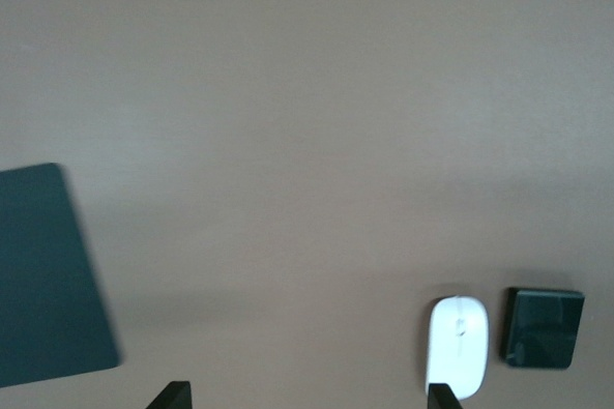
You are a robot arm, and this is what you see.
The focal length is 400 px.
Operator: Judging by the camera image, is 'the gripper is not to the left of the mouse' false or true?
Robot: False.
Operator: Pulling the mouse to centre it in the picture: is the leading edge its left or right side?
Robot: Left.
